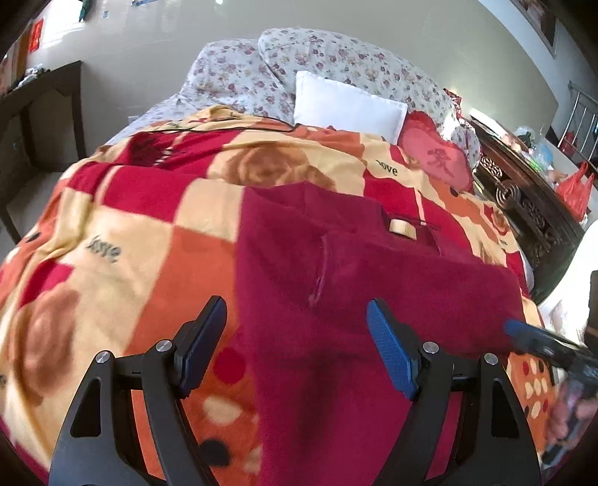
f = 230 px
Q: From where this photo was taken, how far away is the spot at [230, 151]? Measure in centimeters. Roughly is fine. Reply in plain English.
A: Seen from the camera, the spot at [230, 151] lies at a depth of 33 centimeters.
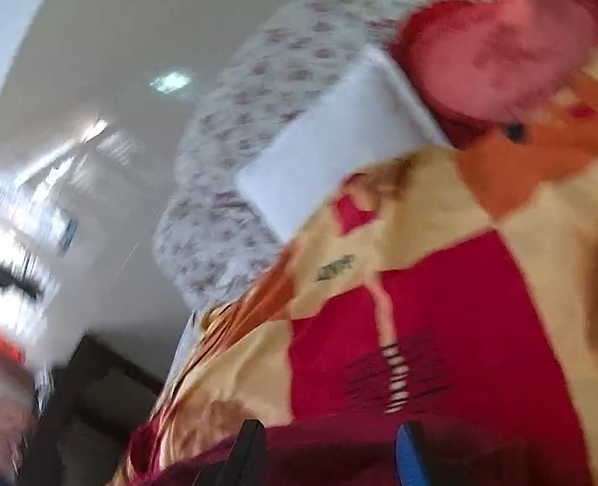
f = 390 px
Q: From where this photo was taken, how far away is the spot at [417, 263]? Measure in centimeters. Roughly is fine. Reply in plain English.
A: Seen from the camera, the spot at [417, 263] lies at a depth of 38 centimeters.
